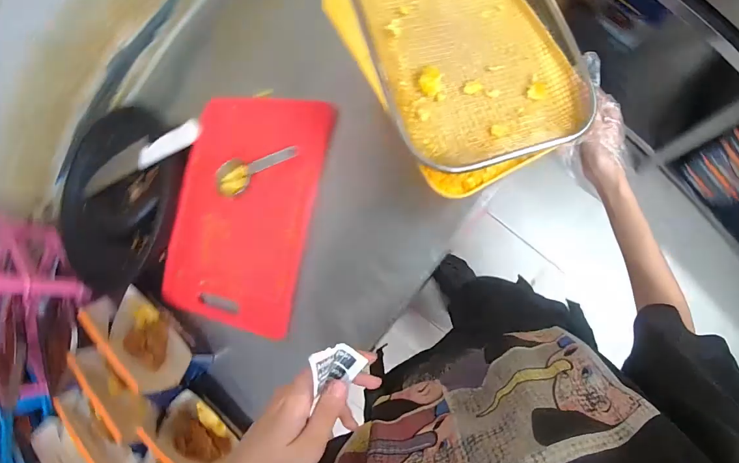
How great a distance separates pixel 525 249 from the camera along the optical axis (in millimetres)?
1217

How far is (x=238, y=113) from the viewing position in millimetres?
603

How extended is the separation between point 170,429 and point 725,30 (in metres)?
1.20

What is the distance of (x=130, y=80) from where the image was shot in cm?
64.3

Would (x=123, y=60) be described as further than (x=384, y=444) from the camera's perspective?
Yes

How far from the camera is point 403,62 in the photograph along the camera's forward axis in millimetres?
414

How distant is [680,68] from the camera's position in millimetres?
926

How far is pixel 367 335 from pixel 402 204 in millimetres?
186

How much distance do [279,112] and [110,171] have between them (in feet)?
1.06

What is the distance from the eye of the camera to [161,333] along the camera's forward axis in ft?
1.91

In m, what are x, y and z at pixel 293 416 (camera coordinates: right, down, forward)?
(-0.056, 0.126, 0.255)

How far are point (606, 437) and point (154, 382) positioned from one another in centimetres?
64.5

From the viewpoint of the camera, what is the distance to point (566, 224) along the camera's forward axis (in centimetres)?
137.2

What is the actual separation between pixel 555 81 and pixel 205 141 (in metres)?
0.52

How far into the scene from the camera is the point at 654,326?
0.30m

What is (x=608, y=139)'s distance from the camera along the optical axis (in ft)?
1.19

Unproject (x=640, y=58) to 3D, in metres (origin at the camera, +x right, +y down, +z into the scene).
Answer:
(0.858, -0.584, 1.004)

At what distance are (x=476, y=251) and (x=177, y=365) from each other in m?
0.94

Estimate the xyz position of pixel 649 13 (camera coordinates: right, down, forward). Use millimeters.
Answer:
(823, -688, 873)
